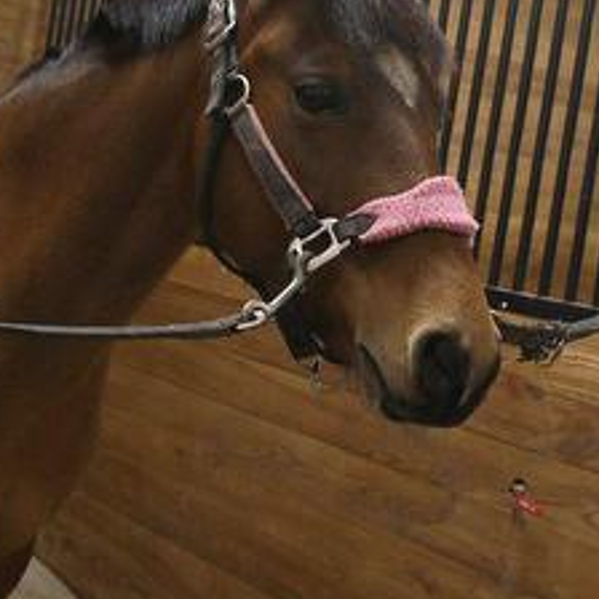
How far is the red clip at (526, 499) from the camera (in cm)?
170.0
